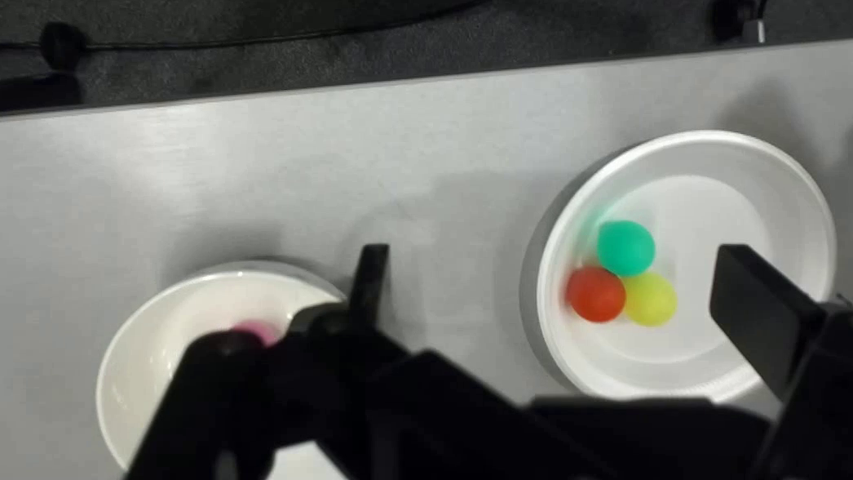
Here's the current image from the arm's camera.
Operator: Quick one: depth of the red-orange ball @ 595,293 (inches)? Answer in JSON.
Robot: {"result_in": 16.3}
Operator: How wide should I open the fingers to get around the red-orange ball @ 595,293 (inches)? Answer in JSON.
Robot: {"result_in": 1.6}
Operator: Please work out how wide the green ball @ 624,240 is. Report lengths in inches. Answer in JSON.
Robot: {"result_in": 1.5}
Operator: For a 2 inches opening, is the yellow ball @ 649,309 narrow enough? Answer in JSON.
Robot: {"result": true}
